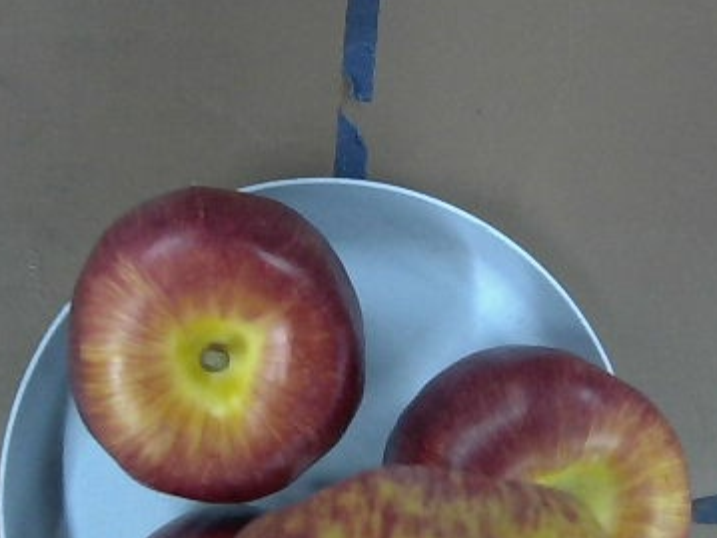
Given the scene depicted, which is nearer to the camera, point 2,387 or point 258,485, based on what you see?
point 258,485

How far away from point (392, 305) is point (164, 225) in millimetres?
85

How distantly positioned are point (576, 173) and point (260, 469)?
14.0 cm

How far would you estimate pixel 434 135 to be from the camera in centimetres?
28.4

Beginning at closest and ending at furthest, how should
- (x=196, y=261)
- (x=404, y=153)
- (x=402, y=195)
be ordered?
(x=196, y=261)
(x=402, y=195)
(x=404, y=153)

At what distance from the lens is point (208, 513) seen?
244 mm

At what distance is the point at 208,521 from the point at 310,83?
0.432 ft

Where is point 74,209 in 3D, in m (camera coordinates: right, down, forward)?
(-0.085, -0.018, 0.275)

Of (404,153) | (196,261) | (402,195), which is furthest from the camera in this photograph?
(404,153)

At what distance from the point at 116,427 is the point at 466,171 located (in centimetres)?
13.4

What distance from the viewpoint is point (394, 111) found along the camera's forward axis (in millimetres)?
284

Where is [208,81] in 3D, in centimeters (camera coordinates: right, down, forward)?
(-4.5, -5.6, 28.0)

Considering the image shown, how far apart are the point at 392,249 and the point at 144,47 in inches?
3.78

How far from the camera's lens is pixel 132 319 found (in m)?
0.206

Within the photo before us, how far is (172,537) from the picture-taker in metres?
0.230

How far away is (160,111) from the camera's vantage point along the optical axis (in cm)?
27.8

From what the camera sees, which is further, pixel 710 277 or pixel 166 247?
pixel 710 277

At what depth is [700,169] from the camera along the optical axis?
0.292m

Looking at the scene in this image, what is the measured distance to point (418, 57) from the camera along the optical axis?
0.285m

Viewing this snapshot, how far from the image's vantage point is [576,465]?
220mm

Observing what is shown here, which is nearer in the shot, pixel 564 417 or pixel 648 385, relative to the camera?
pixel 564 417

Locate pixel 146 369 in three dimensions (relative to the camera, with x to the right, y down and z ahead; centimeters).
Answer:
(-4.7, 2.2, 20.5)

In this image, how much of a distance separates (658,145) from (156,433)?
178 millimetres
